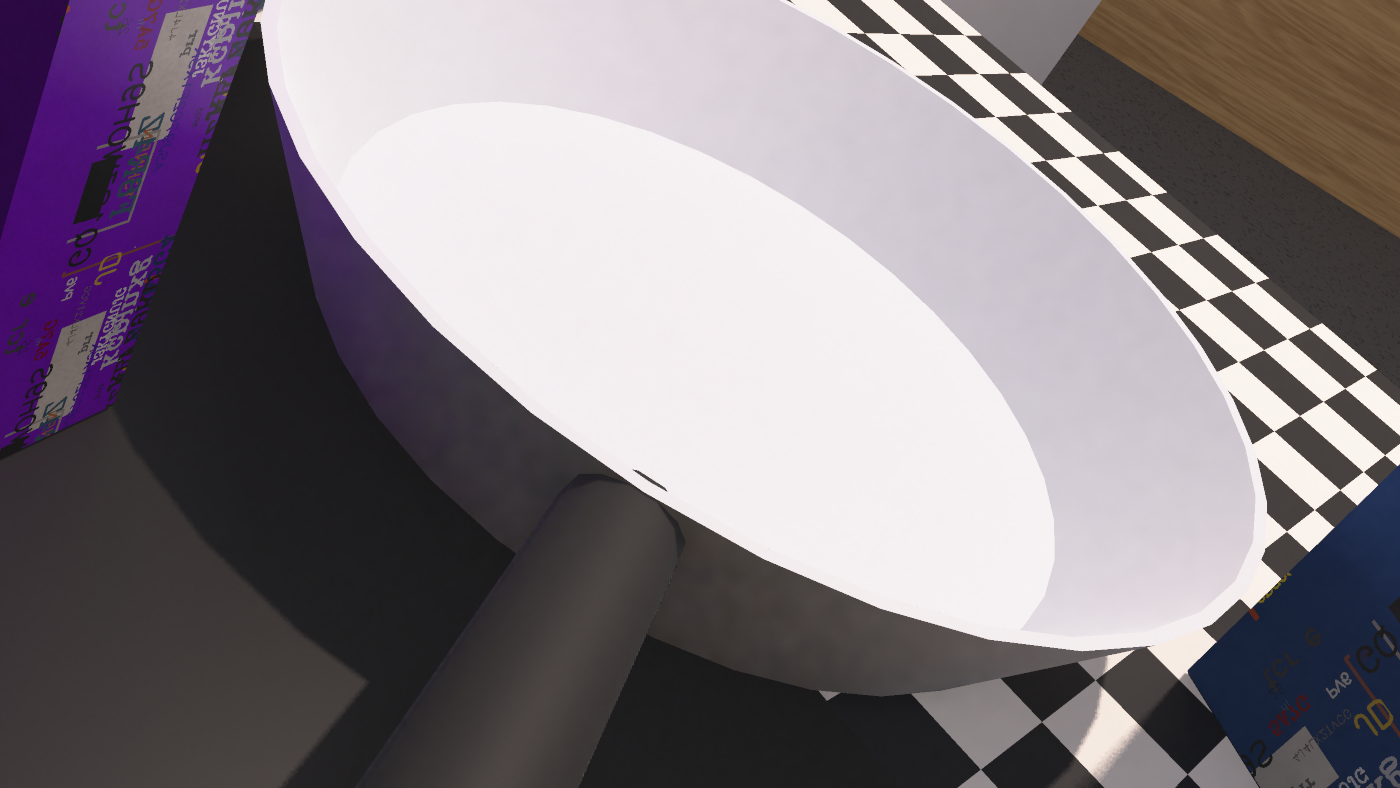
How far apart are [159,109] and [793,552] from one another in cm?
15.4

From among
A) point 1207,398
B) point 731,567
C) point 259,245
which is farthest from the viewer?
point 1207,398

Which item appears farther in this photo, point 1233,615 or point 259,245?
point 1233,615

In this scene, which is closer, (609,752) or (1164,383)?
(609,752)

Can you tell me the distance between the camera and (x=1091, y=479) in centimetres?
37.2

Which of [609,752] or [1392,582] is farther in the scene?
[1392,582]

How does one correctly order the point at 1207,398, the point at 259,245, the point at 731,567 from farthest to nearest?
the point at 1207,398
the point at 259,245
the point at 731,567

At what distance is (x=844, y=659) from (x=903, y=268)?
0.18 m

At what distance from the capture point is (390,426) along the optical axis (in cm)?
27.9

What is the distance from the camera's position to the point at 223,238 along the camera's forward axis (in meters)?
0.30

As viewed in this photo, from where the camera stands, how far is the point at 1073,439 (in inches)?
15.14

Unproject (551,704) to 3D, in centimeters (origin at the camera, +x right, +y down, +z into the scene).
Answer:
(-1.7, 3.5, 17.3)

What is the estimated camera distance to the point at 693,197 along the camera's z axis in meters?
0.40

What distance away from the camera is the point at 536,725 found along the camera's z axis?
0.17 metres

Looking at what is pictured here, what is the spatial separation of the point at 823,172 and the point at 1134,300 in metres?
0.09

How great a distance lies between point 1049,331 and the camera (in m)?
0.41

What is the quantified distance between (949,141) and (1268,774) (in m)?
0.19

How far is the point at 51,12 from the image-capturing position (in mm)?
179

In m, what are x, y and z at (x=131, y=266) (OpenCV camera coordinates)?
(-0.085, -0.019, 0.228)

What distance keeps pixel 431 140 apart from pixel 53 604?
6.67 inches

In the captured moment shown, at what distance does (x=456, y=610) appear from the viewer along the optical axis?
256 millimetres

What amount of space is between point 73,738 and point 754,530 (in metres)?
0.14

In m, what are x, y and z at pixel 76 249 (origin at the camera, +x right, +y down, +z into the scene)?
(-0.087, -0.020, 0.212)
